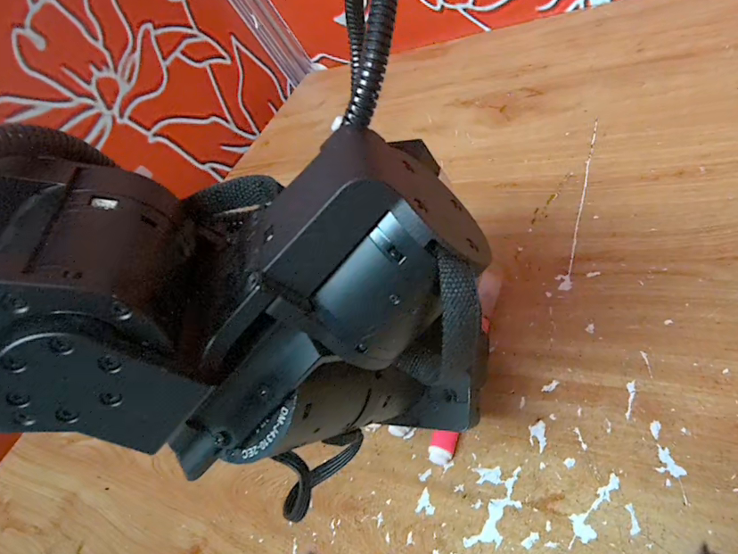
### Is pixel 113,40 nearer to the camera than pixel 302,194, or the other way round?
Checking pixel 302,194 against pixel 113,40, the one with less depth is pixel 302,194.

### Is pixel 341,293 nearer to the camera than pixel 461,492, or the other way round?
Checking pixel 461,492 against pixel 341,293, the one with less depth is pixel 341,293.

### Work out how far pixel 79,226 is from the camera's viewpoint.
From the look of it, pixel 79,226 is 22.6 cm from the camera.

